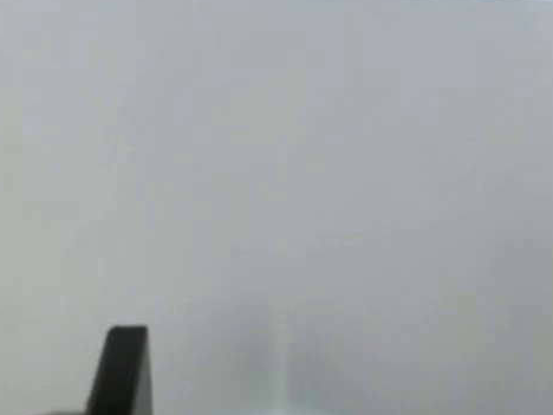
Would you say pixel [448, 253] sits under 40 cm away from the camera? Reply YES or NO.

YES

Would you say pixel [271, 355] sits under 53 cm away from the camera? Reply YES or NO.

YES

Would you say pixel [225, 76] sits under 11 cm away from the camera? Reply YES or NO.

NO

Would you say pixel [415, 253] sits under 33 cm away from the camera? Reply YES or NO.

YES

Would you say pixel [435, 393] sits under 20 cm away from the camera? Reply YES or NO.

NO

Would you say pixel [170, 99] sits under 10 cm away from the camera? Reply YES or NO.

NO

